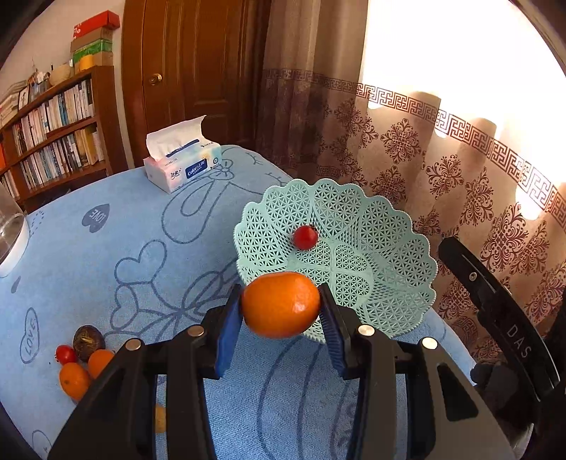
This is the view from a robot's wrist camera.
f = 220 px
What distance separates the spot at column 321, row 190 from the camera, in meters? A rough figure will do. 0.28 meters
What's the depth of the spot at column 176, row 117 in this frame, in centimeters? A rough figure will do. 101 centimeters
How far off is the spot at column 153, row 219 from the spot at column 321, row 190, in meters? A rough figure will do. 0.24 meters
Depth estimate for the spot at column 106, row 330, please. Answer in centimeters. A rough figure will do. 16 centimeters
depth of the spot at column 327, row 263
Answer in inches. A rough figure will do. 10 inches
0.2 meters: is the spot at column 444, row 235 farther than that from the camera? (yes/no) Yes
